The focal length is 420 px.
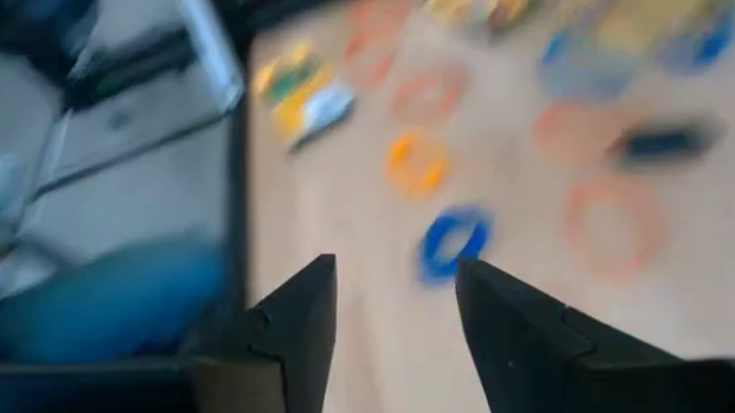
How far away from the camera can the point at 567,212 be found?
0.949ft

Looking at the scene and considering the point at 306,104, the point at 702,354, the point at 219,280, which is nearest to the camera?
the point at 702,354

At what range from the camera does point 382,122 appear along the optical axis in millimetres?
387

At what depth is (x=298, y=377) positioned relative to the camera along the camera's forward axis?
0.07 meters

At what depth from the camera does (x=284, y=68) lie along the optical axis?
453 mm

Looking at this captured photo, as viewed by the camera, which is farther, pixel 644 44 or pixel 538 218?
pixel 644 44

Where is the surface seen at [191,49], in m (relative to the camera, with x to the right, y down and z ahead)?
(-0.230, -0.206, 0.536)

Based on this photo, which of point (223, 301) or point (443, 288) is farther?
point (223, 301)

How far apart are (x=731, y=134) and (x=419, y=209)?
8.49 inches

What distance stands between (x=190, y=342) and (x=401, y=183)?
0.648ft

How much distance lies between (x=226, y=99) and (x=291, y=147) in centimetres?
12.7

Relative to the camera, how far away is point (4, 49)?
0.49m

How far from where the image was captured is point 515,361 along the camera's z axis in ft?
0.25

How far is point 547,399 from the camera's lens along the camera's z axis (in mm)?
66

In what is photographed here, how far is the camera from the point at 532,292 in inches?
3.29

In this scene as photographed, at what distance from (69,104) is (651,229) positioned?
2.213 ft

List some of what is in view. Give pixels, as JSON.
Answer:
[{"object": "rubber bands", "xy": [453, 242]}]

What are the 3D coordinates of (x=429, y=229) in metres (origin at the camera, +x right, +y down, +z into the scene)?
(0.046, 0.017, 0.312)
